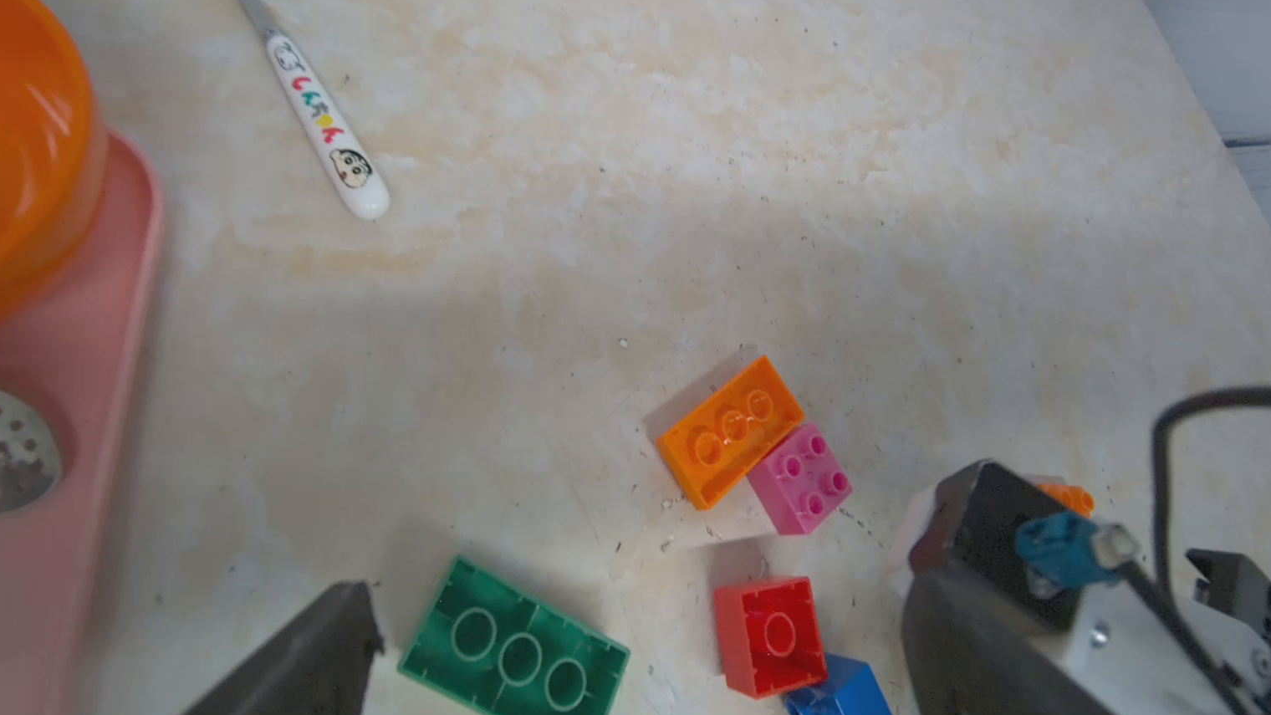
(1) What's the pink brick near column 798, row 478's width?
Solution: 1.4 inches
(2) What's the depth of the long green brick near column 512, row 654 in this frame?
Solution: 6.9 inches
